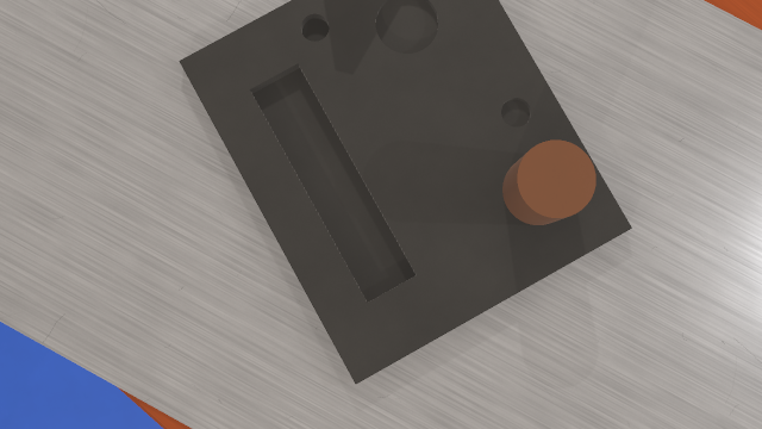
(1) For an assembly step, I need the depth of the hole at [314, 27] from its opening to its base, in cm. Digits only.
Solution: 0.8
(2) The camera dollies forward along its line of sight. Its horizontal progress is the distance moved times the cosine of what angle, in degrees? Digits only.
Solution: 85
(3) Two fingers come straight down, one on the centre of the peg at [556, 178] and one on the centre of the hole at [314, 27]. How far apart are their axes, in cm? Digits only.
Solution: 16.4
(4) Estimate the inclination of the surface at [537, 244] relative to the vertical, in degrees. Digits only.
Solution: 90
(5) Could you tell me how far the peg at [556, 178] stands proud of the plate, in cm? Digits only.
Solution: 5.0
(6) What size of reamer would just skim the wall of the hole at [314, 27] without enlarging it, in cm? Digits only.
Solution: 1.7
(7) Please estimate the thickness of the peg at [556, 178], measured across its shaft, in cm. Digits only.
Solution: 4.1
